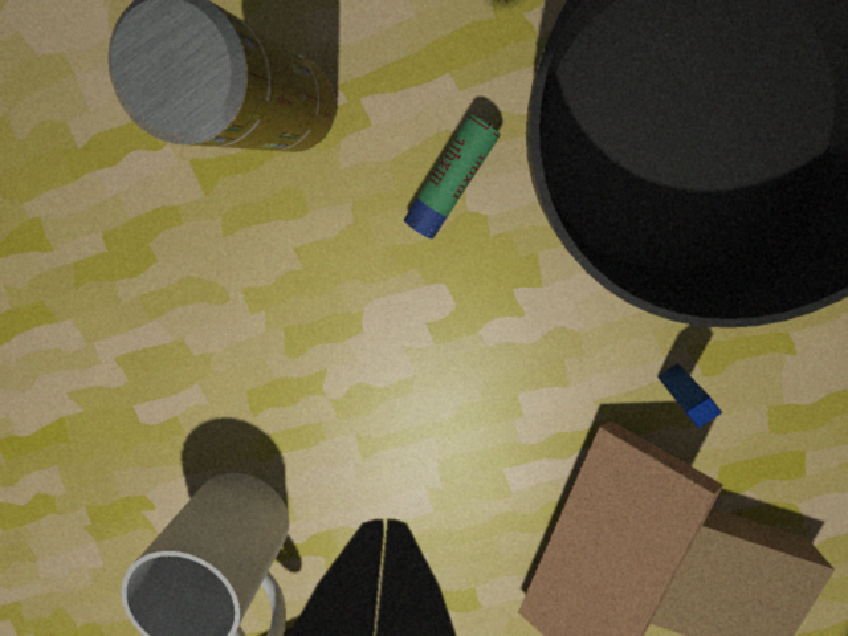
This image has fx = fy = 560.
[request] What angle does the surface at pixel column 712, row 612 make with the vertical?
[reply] 90 deg
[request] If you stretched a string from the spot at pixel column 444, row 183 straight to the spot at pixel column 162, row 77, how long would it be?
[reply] 6.0 in
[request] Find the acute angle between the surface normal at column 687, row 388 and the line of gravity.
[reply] 90 deg
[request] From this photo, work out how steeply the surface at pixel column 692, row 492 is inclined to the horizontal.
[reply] 36 deg
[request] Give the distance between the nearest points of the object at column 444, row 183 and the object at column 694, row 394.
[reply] 6.4 in
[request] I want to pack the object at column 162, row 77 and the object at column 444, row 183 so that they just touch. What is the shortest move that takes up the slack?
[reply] 2.5 in
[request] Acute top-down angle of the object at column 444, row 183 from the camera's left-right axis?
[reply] 57 deg
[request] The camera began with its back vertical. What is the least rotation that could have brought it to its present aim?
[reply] 74 deg
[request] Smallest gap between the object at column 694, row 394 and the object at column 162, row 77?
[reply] 9.7 in
